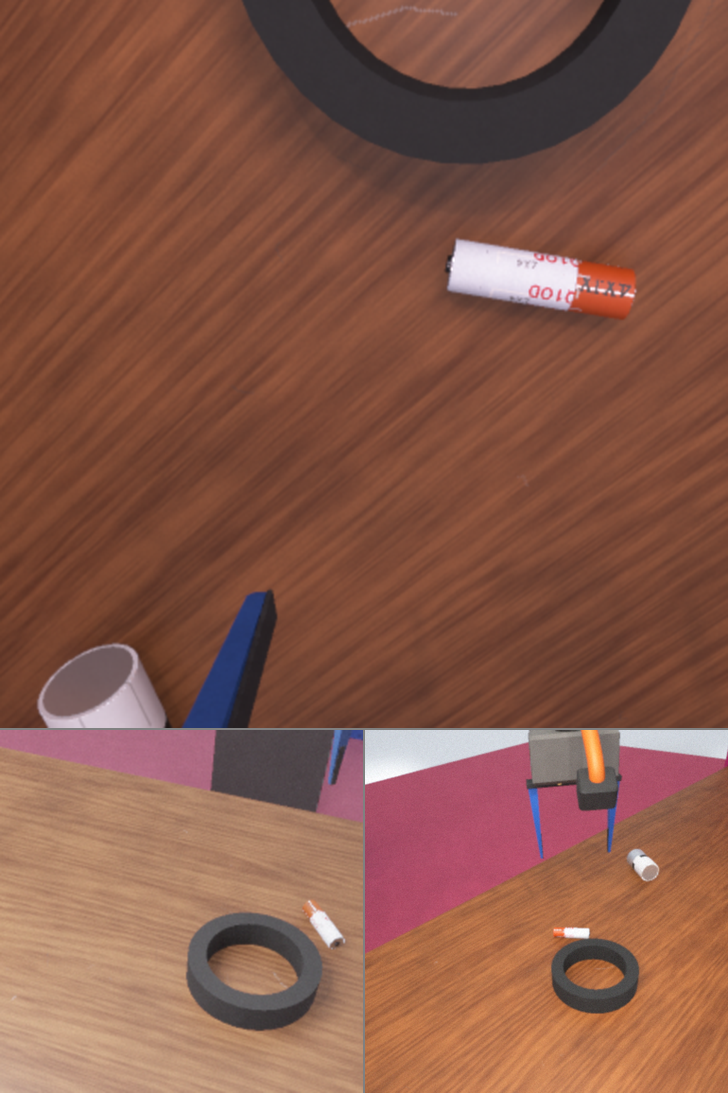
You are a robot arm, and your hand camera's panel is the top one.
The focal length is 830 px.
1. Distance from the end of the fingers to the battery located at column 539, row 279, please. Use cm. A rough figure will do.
Roughly 11 cm.
